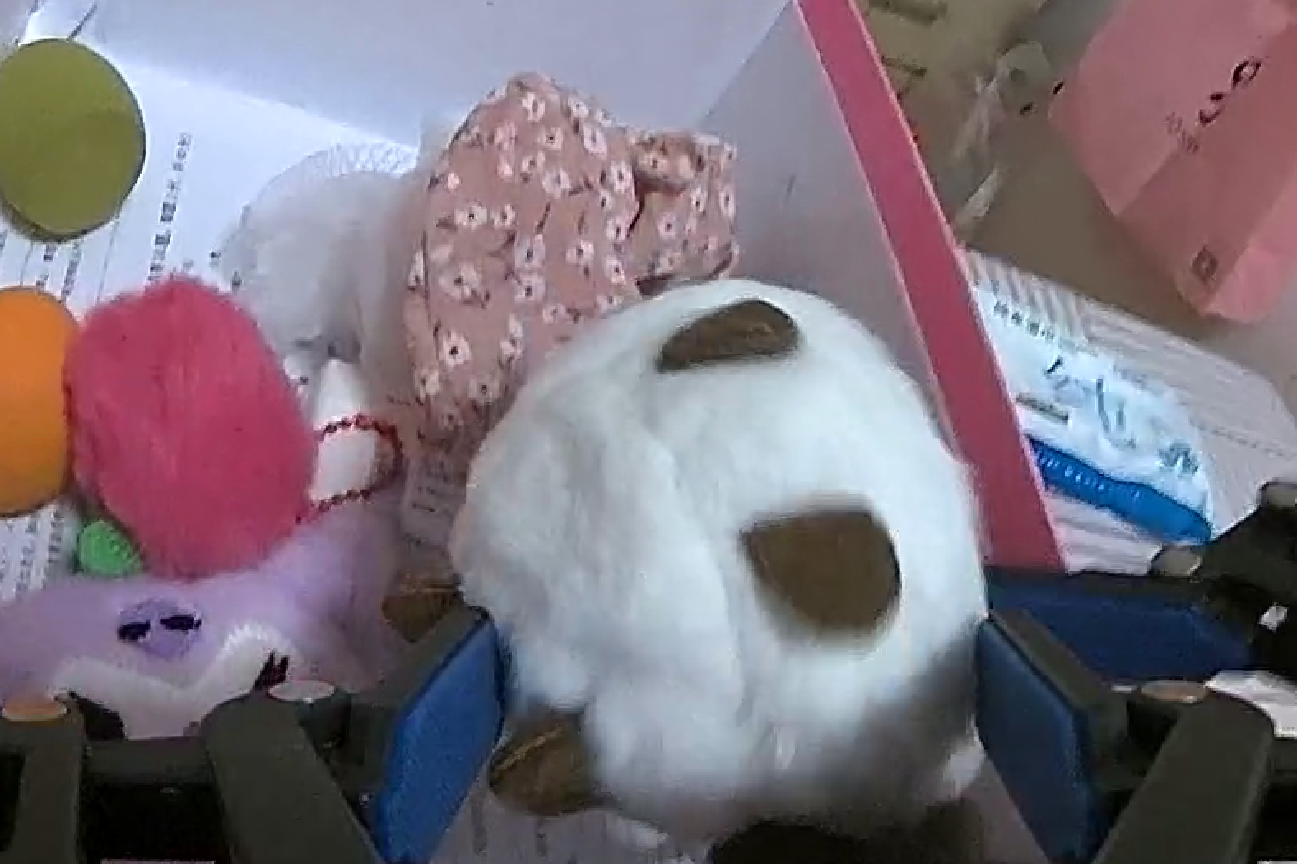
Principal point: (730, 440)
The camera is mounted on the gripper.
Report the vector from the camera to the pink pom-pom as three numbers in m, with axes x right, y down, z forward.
(-0.092, 0.015, 0.196)

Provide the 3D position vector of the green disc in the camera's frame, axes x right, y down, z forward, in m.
(-0.153, -0.049, 0.250)

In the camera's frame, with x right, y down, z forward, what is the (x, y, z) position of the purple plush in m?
(-0.098, 0.048, 0.186)

